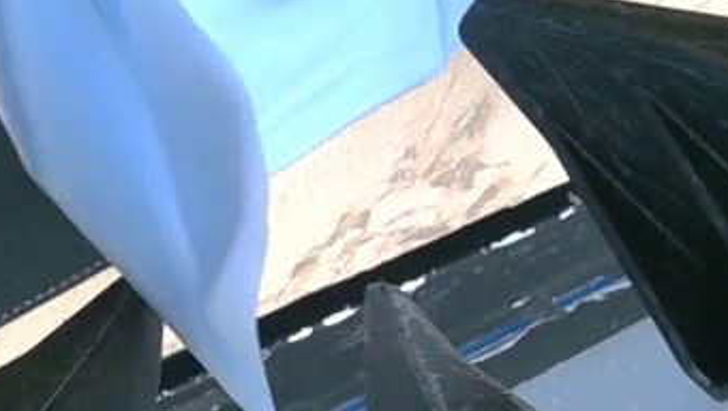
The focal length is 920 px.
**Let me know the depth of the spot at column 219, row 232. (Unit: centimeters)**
About 13.2cm.

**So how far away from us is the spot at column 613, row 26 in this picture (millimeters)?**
About 146mm.

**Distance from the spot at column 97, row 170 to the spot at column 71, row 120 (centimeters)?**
About 0.8cm.

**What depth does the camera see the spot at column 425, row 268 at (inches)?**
About 11.9in.

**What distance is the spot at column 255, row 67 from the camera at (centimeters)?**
About 17.7cm.

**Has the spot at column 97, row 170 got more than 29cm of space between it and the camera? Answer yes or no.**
No.

